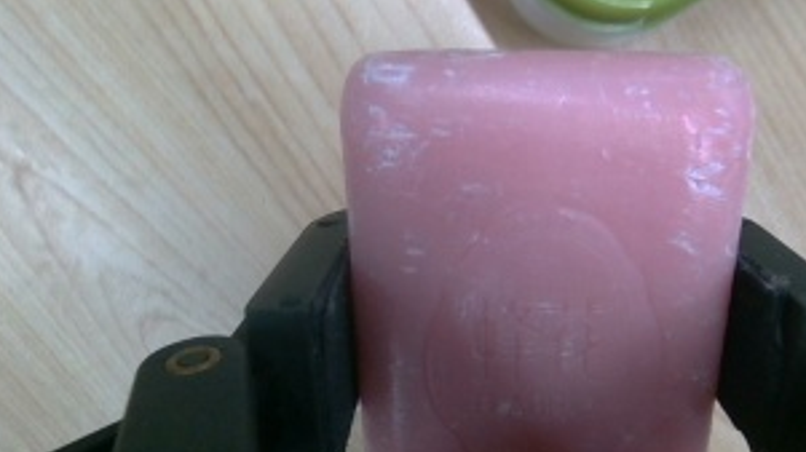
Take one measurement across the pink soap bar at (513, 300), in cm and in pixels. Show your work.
Physical size ~ 5.0 cm
Edge pixels: (354, 300), (727, 300)
Size in pixels = 727 - 354 = 373 px
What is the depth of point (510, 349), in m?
0.076
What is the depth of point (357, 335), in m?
0.082
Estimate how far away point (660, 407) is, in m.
0.079
